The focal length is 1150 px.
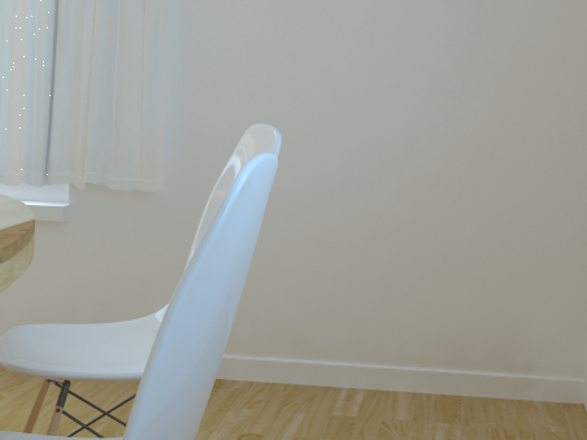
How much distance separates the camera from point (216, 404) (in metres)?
3.54

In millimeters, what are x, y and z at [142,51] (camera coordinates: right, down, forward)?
(-487, -544, 3686)

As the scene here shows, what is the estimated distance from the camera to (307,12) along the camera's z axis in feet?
12.0

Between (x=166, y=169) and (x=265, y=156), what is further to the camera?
(x=166, y=169)

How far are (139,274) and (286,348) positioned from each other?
54cm

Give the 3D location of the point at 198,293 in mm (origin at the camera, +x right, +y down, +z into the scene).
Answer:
(-103, 80, 1264)

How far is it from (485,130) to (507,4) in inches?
15.9

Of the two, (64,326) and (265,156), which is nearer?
(265,156)

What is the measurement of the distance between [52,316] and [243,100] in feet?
3.18

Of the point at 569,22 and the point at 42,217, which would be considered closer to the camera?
the point at 569,22

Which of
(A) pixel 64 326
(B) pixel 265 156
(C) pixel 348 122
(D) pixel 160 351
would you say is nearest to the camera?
(D) pixel 160 351

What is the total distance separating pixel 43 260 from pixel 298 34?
1137 mm

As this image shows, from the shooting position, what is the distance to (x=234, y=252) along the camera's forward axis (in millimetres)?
1317

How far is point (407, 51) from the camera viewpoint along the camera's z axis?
3.62m

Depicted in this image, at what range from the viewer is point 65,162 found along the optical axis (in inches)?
147

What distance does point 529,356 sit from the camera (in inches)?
145

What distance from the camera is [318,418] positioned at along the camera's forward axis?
3.43 m

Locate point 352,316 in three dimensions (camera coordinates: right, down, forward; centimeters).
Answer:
(19, 31, 375)

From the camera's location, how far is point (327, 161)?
3.70 m

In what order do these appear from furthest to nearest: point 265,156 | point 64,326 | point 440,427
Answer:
point 440,427 > point 64,326 > point 265,156

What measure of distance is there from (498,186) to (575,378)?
2.15ft

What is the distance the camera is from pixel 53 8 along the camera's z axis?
368 centimetres

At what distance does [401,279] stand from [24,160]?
127 centimetres
